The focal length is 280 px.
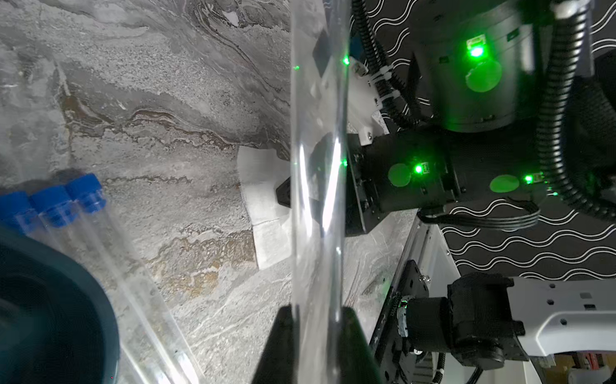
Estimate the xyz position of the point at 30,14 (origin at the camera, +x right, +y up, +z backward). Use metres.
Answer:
(-0.175, 0.105, -0.176)

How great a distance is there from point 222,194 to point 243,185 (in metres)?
0.02

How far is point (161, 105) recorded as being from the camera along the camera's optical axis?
22.6cm

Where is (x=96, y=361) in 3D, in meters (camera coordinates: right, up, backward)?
(-0.089, -0.067, -0.129)

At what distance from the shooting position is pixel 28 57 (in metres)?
0.17

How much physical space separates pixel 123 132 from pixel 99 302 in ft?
0.40

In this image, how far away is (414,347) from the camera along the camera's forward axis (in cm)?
39.1

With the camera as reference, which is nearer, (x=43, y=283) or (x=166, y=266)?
(x=43, y=283)

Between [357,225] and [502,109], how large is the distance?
11.7 centimetres

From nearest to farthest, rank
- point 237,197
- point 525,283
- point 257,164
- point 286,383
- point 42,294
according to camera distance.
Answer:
point 286,383, point 42,294, point 237,197, point 257,164, point 525,283

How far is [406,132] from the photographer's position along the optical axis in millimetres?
199

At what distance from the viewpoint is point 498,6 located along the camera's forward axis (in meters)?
0.12

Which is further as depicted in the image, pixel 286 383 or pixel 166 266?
pixel 166 266

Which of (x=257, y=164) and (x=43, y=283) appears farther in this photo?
(x=257, y=164)

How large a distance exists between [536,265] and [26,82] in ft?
2.51

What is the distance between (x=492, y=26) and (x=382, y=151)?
99mm

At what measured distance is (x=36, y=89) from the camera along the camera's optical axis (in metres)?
0.17

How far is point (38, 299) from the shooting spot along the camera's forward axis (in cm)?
14.6

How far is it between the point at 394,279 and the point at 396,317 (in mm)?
55

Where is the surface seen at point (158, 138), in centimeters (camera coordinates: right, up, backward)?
(-11.5, 4.0, -21.9)

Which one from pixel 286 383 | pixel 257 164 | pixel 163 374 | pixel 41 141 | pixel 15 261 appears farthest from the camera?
pixel 257 164

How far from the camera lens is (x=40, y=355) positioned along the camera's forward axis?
15.1 centimetres

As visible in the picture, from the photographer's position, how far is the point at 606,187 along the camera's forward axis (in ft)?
0.47
